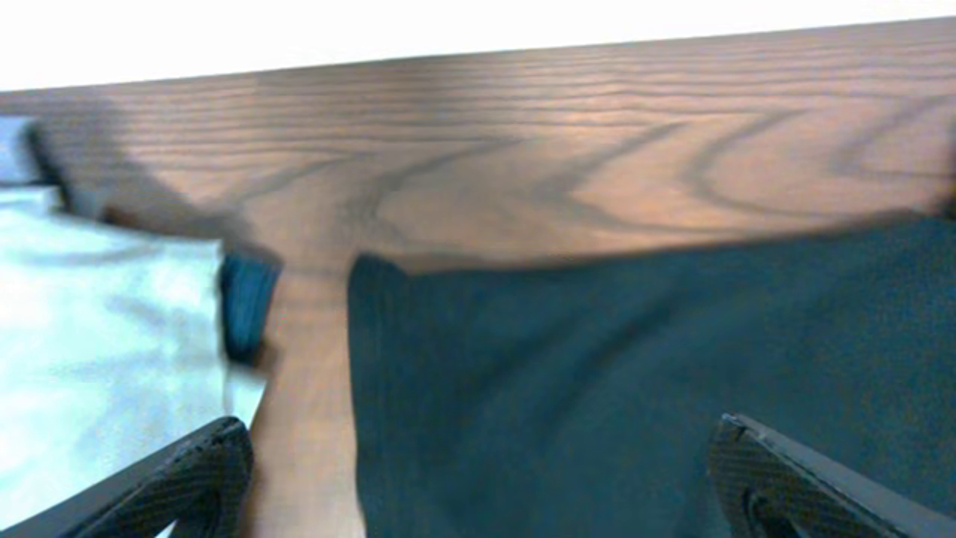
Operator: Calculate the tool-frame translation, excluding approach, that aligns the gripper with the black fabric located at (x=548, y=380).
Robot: right 4 centimeters, down 10 centimeters
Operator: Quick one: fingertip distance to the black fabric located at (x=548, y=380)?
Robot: 18 centimeters
